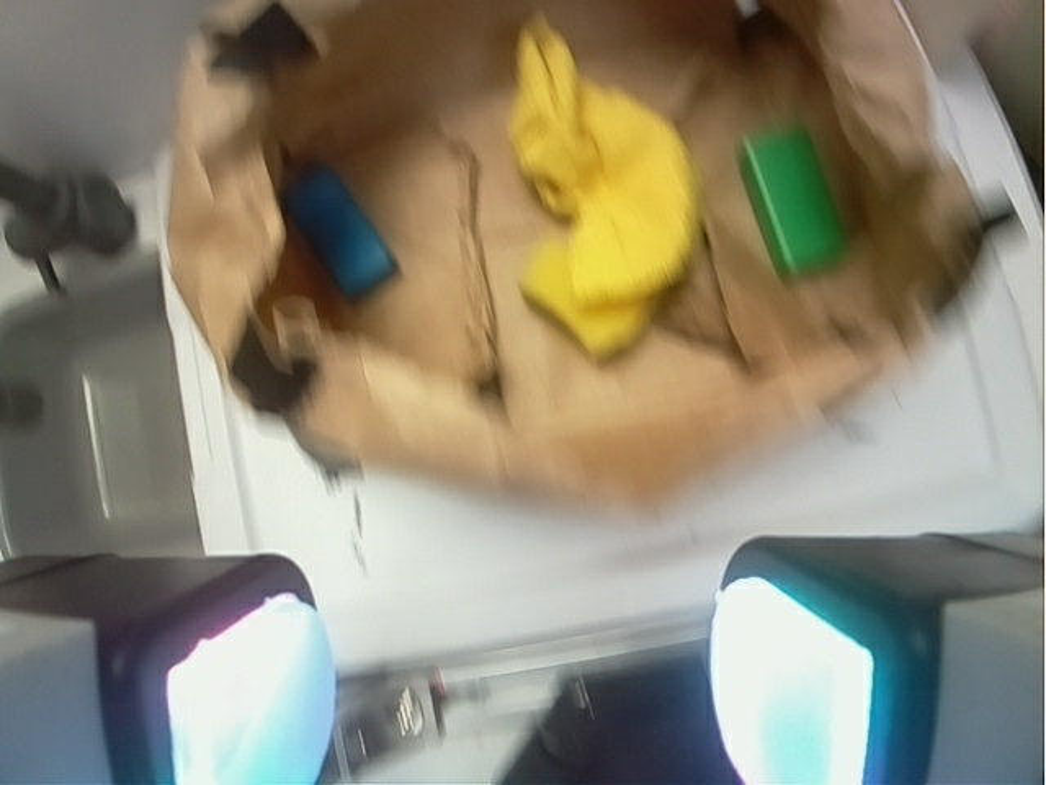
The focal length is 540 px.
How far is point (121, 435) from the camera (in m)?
0.36
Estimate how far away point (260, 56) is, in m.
0.18
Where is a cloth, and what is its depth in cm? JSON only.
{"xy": [605, 205], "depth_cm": 24.3}
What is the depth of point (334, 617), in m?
0.26
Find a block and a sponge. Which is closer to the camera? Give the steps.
Block: pixel (339, 229), depth ≈ 25.8 cm
Sponge: pixel (793, 200), depth ≈ 22.9 cm
Depths: 22.9 < 25.8
Closer: sponge
